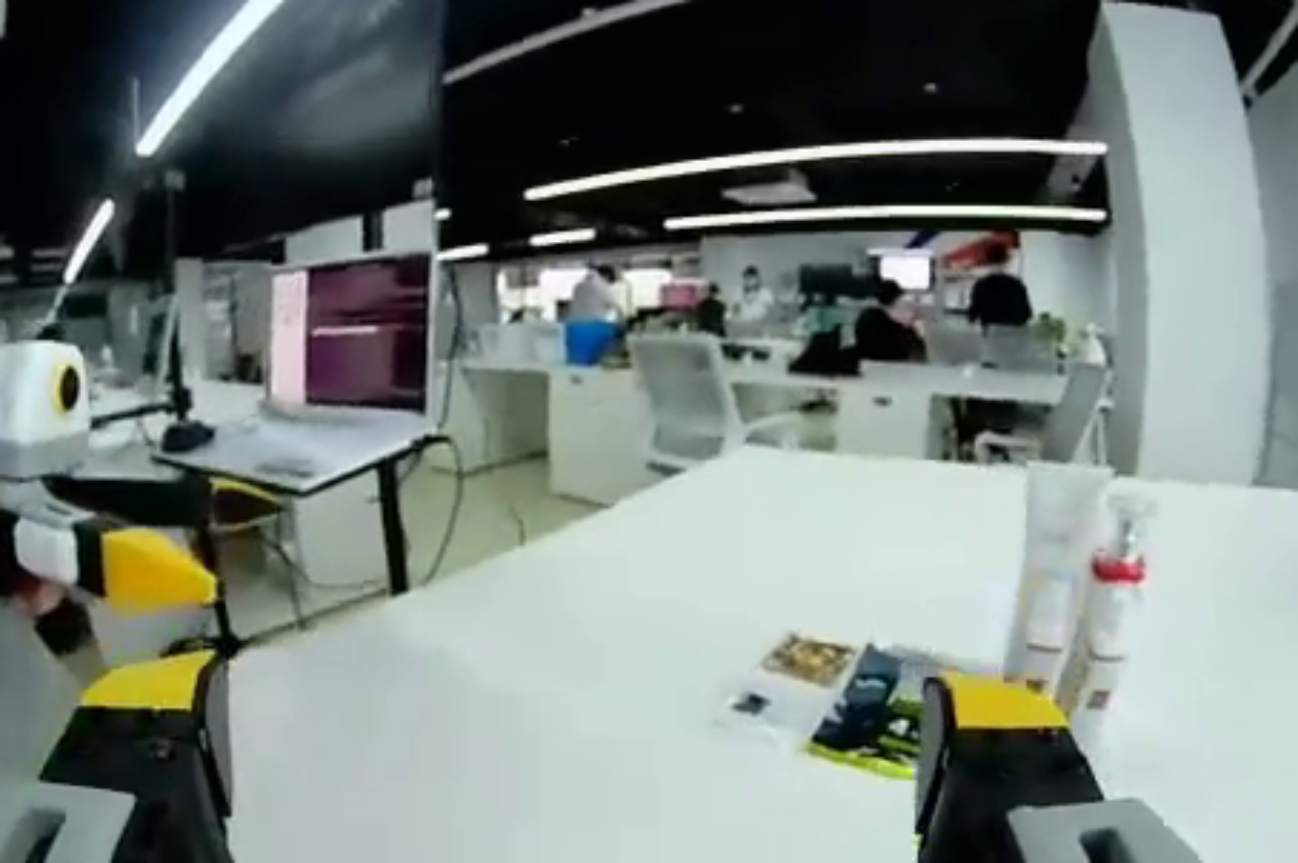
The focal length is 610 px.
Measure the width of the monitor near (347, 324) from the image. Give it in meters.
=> 0.204
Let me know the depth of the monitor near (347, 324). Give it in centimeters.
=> 82.1
